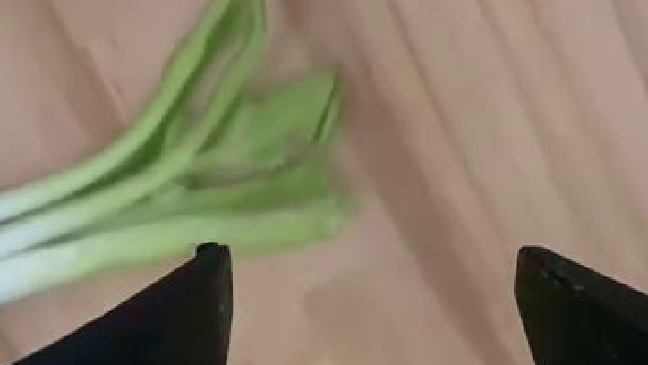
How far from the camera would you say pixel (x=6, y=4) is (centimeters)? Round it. 32
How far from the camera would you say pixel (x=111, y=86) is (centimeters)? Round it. 32
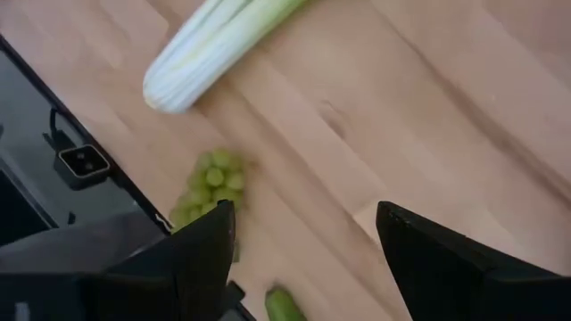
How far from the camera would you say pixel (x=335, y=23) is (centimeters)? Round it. 24
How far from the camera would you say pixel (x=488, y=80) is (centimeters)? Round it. 22
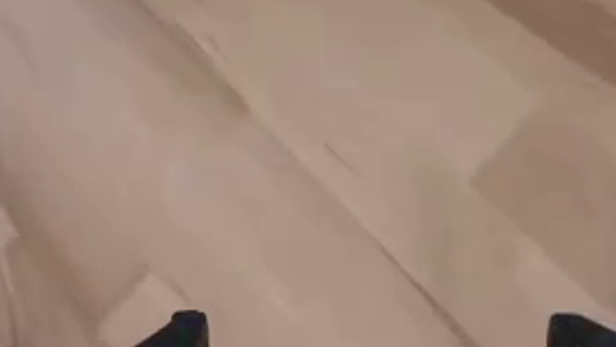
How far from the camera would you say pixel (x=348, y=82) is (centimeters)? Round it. 36
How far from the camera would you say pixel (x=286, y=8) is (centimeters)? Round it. 39
